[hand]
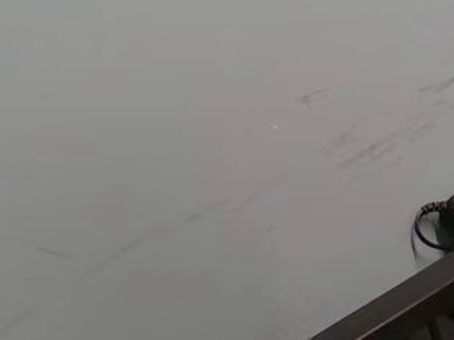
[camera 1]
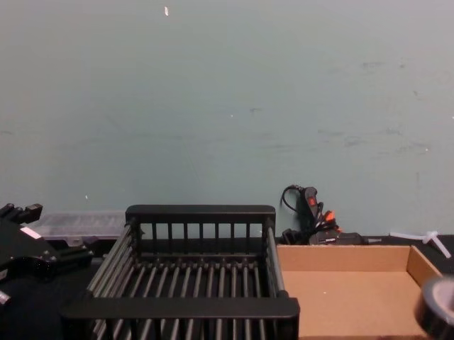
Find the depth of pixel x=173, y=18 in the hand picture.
~0.392 m
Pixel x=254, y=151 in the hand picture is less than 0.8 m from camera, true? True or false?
true
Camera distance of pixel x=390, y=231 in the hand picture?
~0.499 m
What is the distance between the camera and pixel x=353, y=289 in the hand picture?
~0.493 m
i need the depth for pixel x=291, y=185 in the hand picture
~0.454 m
